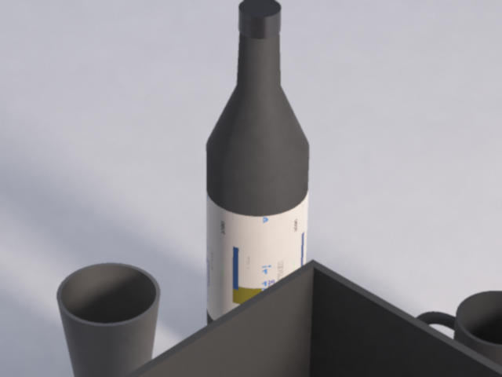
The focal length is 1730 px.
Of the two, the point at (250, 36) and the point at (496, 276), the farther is the point at (496, 276).
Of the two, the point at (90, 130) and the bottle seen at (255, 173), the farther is the point at (90, 130).
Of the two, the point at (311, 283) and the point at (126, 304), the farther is the point at (126, 304).
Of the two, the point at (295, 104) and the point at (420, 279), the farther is the point at (295, 104).
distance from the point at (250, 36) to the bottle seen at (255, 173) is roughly 0.3 ft
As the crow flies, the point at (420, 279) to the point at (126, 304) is 0.9 ft.
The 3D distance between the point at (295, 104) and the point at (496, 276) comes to 1.0 ft.
